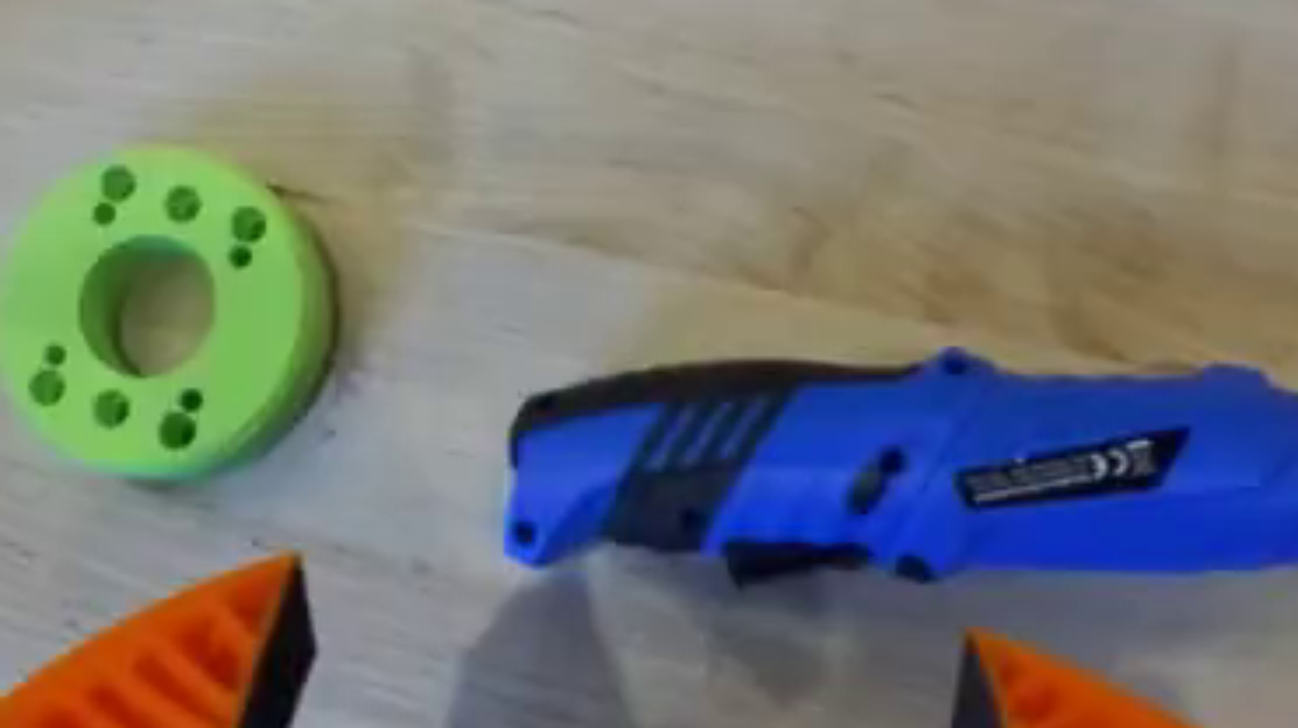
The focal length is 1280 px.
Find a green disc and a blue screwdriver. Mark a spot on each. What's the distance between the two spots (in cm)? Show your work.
Green disc: pixel (155, 208), depth ≈ 34.0 cm
Blue screwdriver: pixel (942, 467), depth ≈ 28.4 cm
Difference across the image ≈ 20.7 cm
Depth difference = 34.0 - 28.4 = 5.6 cm
Distance = sqrt(difference across the image^2 + depth difference^2) = sqrt(20.7^2 + 5.6^2) = 21.4 cm
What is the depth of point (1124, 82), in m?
0.33
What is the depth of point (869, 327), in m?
0.34
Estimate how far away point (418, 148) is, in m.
0.35
